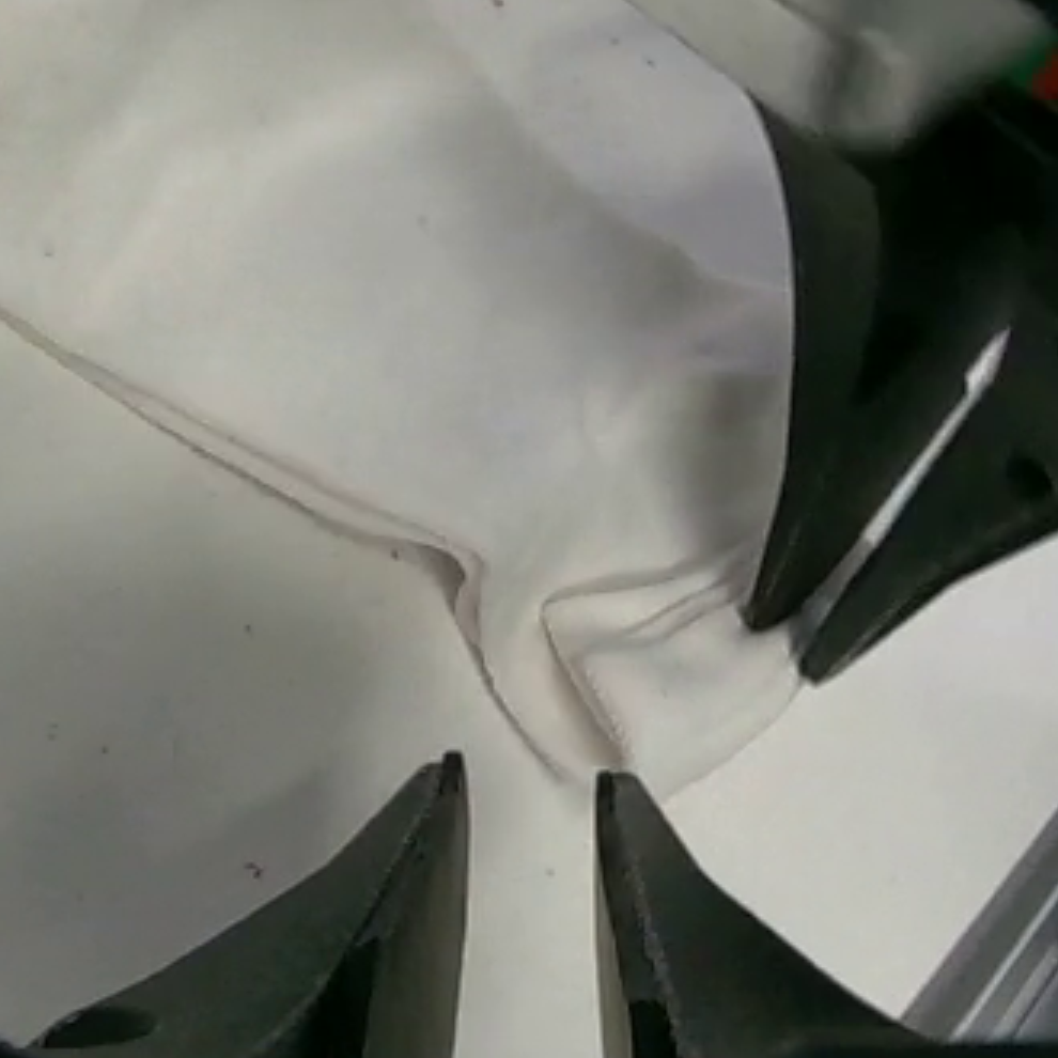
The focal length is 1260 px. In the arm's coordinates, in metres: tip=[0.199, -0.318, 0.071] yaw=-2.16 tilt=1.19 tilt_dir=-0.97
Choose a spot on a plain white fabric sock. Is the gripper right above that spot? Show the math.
Plain white fabric sock: pixel (222, 142)
Where the gripper would land: (281, 803)
Offset right in the image: about -0.018 m
Offset up in the image: about 0.101 m
Image right, in the arm's axes = (cos(yaw), sin(yaw)) = (cos(-2.16), sin(-2.16)) = (-0.556, -0.831)
Image up, in the arm's axes = (-sin(yaw), cos(yaw)) = (0.831, -0.556)
Move = offset right * image right + offset up * image up = -0.018 * (-0.556, -0.831) + 0.101 * (0.831, -0.556) = (0.094, -0.041) m
New position = tip + move = (0.199, -0.318) + (0.094, -0.041) = (0.293, -0.359) m
Length of the move = sqrt(0.094^2 + (-0.041)^2) = 0.103 m
Lined up (within 0.02 m)? 0.103 >= 0.02, so no
